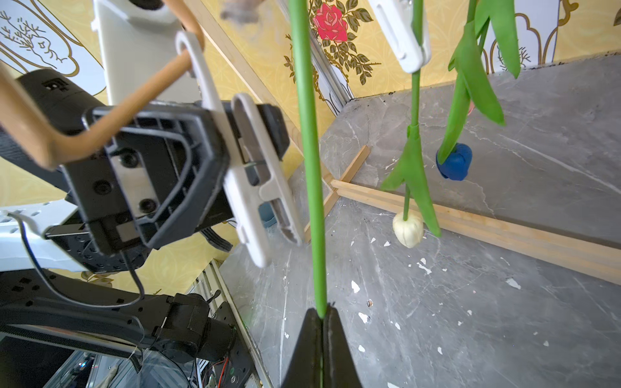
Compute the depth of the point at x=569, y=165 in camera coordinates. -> About 29.7 centimetres
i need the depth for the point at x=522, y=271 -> About 26.0 centimetres
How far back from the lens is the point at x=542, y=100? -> About 37.8 centimetres
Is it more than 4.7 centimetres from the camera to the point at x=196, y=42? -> Yes
